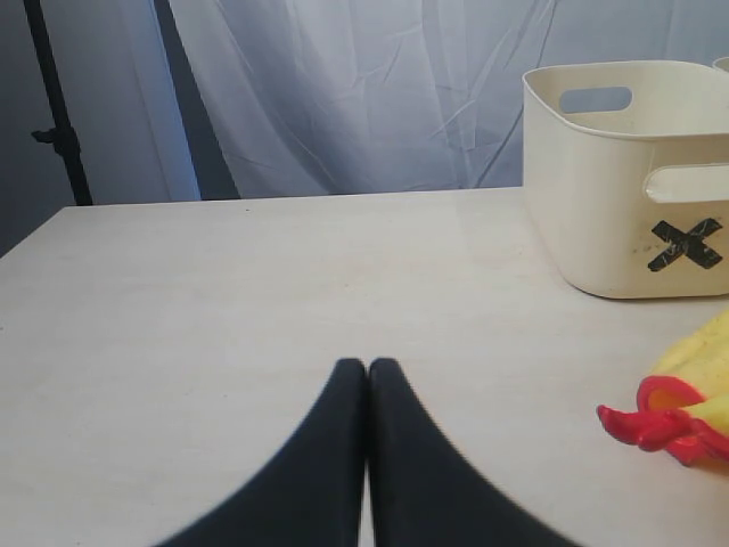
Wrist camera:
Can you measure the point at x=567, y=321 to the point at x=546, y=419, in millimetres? Approximately 109 mm.
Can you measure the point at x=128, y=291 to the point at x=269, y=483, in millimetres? Approximately 504 mm.
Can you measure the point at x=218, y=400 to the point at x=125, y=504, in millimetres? Approximately 86 mm.
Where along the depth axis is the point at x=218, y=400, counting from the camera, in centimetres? Roughly 39 cm from the viewpoint.
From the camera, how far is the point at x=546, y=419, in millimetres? Looks like 361 mm.
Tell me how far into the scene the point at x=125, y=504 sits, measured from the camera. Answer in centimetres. The point at x=125, y=504 sits about 33 cm away.
